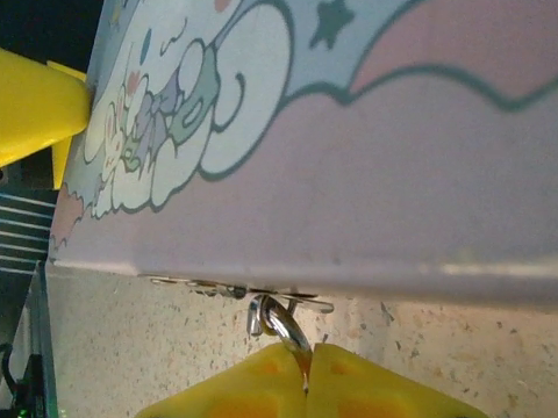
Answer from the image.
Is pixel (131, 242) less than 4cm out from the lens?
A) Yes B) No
B
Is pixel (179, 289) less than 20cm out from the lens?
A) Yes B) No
B
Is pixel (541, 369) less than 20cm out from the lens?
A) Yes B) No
A
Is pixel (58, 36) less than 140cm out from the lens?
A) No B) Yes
B
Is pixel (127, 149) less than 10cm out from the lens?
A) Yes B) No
A
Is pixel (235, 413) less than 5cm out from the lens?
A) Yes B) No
B
